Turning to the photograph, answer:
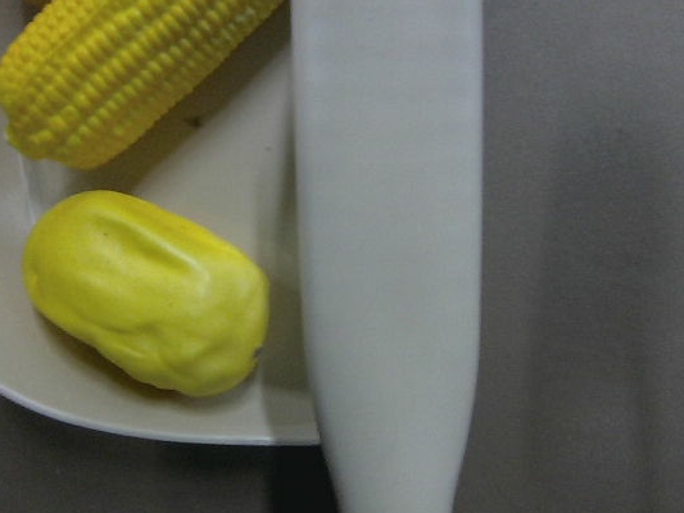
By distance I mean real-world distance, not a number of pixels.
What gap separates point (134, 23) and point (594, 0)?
0.549 feet

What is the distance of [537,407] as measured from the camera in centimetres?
22.8

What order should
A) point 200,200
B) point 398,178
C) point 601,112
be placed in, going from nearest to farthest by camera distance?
point 398,178
point 601,112
point 200,200

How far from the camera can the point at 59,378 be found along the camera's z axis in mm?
214

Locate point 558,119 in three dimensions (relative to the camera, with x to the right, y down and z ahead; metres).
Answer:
(0.082, -0.052, 0.226)

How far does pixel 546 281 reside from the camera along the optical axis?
22.7 cm

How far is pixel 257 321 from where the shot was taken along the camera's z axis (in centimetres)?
20.5

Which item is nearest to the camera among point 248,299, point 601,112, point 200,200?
point 248,299

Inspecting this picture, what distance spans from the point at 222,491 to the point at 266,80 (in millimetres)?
172

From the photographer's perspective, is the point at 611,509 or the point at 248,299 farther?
the point at 611,509

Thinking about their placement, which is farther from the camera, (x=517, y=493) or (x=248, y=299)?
(x=517, y=493)

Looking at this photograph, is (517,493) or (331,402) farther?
(517,493)

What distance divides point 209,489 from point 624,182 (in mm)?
206

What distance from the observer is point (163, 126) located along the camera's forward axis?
248 millimetres

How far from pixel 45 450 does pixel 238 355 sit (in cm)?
12.6

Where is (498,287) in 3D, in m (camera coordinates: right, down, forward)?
(0.061, 0.012, 0.230)

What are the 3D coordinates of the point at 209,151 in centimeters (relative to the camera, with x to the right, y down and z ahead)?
(-5.5, -4.4, 24.6)

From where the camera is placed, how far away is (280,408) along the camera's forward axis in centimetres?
23.4

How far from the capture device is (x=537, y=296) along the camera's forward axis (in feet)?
0.747

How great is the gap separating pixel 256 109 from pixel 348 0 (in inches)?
5.03

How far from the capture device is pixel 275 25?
239 millimetres

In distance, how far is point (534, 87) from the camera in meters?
0.227

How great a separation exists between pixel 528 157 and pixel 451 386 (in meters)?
0.128
